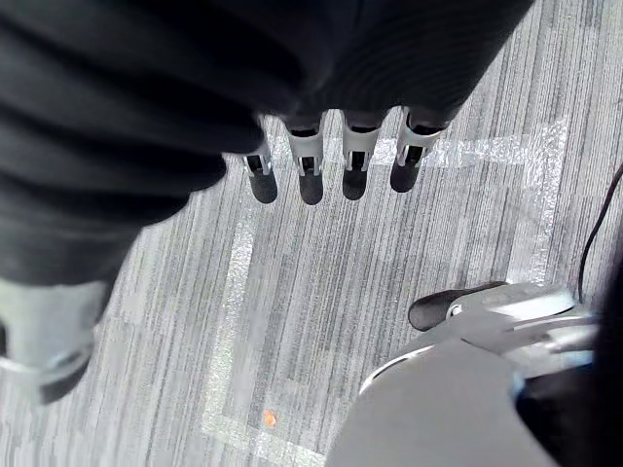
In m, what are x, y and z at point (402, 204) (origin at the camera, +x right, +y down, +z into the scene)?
(0.193, -0.078, 0.572)

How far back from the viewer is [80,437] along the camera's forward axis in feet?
2.674

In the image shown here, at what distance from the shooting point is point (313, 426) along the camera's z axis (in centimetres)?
61.5

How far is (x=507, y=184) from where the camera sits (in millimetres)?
521

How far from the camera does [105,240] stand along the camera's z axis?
0.218 feet

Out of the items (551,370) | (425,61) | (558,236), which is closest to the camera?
(425,61)

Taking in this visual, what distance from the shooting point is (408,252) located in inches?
22.25

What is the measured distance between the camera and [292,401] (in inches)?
24.87

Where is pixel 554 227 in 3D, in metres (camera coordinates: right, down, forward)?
(0.426, -0.030, 0.497)

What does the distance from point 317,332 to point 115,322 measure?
22.46 inches

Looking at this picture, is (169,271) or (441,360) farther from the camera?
(169,271)

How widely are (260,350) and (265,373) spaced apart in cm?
4.9

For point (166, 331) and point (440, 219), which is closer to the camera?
point (440, 219)

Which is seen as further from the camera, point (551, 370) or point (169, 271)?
point (169, 271)

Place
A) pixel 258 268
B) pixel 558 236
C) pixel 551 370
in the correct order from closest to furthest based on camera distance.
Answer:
pixel 551 370 < pixel 558 236 < pixel 258 268

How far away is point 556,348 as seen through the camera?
0.163 metres

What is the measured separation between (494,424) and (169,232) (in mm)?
762

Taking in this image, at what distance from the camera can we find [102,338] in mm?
810

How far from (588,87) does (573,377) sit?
23.45 inches

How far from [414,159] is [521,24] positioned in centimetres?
63.8

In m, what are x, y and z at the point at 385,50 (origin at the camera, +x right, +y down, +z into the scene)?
(0.017, -0.040, 0.061)

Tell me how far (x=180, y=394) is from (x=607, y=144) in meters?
0.999

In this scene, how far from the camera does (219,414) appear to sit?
0.686 m
